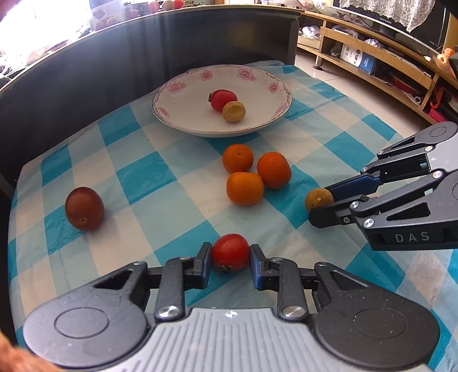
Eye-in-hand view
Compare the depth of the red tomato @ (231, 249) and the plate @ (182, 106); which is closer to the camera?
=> The red tomato
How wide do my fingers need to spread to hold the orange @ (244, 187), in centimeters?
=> Approx. 3 cm
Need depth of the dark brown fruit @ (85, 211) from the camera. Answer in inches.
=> Approx. 6 in
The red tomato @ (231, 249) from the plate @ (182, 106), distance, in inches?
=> Approx. 8 in
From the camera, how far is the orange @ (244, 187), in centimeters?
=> Approx. 17 cm
